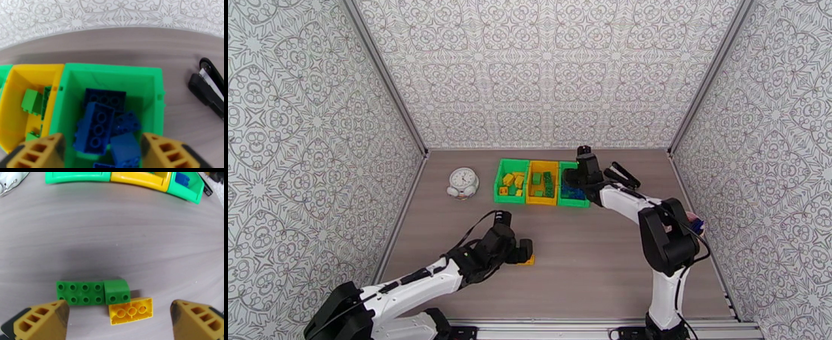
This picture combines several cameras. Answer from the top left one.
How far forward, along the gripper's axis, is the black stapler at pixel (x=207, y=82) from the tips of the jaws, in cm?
Approx. 8.4 centimetres
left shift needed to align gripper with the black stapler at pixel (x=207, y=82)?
No
